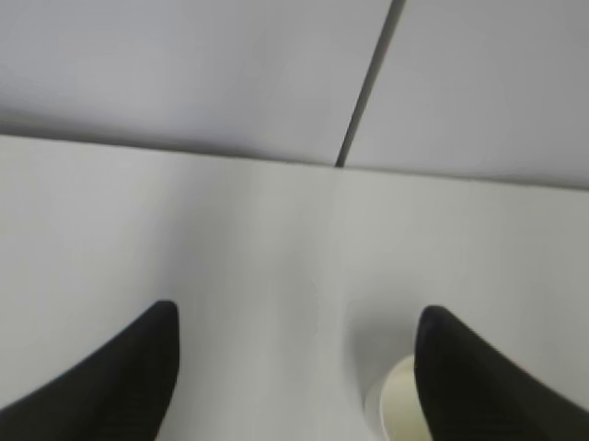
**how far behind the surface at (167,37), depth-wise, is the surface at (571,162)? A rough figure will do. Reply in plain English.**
That's about 0.11 metres.

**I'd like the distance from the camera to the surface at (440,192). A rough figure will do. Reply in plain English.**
I'd estimate 0.45 metres.

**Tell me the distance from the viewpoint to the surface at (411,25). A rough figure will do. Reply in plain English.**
About 0.30 metres from the camera.

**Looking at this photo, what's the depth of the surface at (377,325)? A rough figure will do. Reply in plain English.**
That's 0.38 metres.

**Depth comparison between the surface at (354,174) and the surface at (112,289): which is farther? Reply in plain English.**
It's the surface at (354,174).

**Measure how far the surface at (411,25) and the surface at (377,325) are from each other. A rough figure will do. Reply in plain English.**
That's roughly 0.24 metres.

